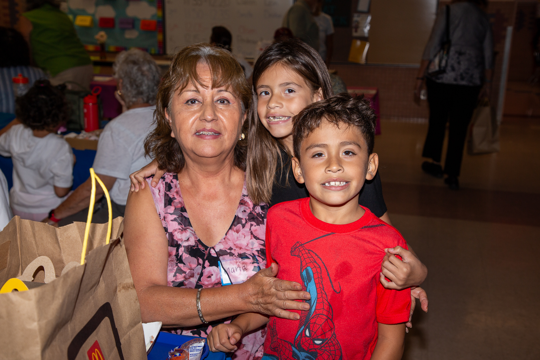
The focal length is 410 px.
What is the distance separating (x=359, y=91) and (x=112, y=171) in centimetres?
322

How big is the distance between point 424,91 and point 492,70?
738 mm

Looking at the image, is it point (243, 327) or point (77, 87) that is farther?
point (77, 87)

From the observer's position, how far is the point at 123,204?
8.35ft

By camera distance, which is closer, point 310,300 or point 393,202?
point 310,300

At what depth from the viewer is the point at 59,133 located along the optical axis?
133 inches

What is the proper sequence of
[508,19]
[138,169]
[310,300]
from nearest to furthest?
[310,300], [138,169], [508,19]

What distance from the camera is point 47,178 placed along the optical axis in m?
2.75

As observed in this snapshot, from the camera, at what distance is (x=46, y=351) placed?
71 centimetres

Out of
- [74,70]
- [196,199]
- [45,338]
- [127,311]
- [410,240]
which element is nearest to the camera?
[45,338]

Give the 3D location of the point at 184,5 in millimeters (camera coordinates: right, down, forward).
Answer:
(-1657, -3386, 7953)

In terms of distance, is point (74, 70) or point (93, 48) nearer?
point (74, 70)

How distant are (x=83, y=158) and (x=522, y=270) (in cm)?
336

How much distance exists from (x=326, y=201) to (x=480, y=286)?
231cm

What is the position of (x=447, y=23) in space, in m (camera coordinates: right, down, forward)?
(1.89, -1.67, 4.38)

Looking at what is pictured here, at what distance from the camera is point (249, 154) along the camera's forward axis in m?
1.54

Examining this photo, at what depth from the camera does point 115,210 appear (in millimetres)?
2529

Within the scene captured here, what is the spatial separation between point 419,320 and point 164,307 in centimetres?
193

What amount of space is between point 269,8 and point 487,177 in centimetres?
499

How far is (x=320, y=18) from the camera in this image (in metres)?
6.05

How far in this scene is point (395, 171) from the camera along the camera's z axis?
5367mm

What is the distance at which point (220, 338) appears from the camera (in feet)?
3.68

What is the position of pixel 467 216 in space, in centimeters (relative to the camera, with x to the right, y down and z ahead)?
(194, 35, 402)
